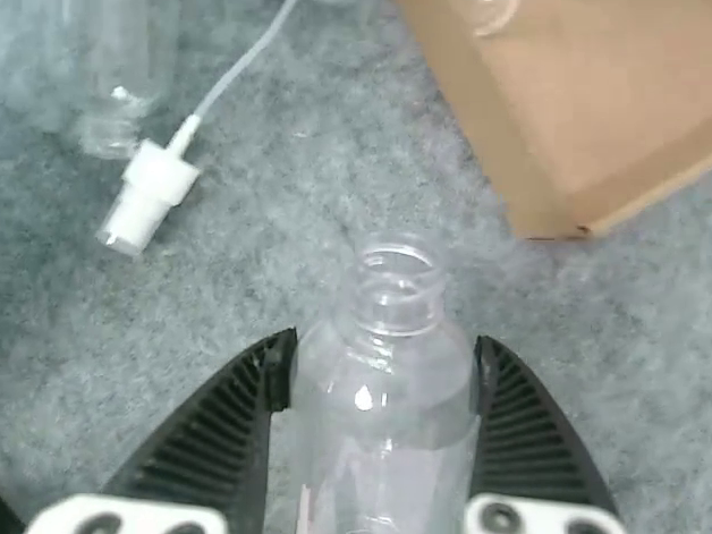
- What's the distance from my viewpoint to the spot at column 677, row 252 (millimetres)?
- roughly 243 millimetres
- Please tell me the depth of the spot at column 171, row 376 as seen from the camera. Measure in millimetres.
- roughly 213 millimetres
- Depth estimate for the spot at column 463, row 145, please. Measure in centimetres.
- roughly 22.8 centimetres
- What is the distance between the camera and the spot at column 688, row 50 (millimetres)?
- roughly 238 millimetres
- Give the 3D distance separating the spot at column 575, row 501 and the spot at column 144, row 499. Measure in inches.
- roughly 2.6 inches
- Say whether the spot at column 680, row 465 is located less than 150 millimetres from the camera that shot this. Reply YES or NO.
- NO
